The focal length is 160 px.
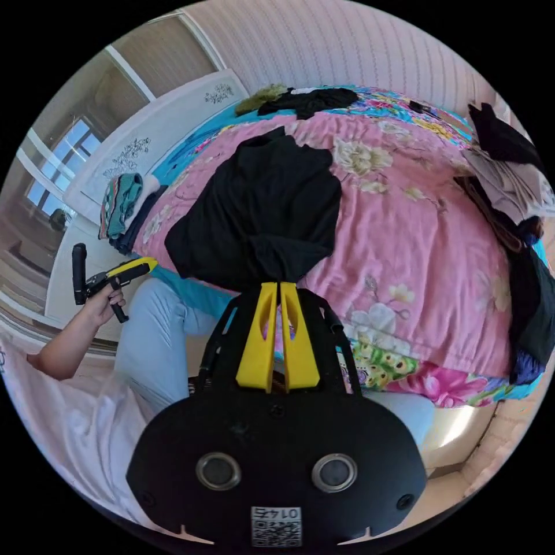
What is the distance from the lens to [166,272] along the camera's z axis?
0.416m

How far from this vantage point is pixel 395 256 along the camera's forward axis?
0.216 metres

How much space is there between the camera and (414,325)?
18.4 centimetres

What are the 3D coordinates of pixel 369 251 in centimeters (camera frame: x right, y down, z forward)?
(14.5, -5.2, 23.4)

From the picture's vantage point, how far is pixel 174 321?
396 millimetres

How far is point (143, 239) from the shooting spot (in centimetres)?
48.0

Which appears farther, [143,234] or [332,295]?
[143,234]

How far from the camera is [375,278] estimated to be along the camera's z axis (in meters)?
0.218

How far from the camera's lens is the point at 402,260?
210 millimetres

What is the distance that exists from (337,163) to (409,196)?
0.194 m

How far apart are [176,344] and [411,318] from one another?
51.0cm

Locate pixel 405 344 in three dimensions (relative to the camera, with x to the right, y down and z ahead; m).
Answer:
(0.189, 0.090, 0.188)

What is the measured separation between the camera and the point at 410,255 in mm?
207

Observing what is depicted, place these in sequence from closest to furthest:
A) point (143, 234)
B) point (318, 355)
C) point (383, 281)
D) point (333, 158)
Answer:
point (318, 355)
point (383, 281)
point (333, 158)
point (143, 234)

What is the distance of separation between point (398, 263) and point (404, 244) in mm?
38

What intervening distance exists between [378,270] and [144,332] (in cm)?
52.1

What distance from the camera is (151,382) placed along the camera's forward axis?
0.809 feet

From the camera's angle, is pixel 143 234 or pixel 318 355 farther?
pixel 143 234

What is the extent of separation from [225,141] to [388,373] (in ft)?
3.150

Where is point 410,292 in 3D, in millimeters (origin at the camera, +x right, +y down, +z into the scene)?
(197, 13, 195)

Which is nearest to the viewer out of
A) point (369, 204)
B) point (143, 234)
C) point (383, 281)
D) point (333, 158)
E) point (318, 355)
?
point (318, 355)

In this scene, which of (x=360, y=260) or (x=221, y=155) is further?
(x=221, y=155)

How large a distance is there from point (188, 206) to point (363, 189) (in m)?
0.485
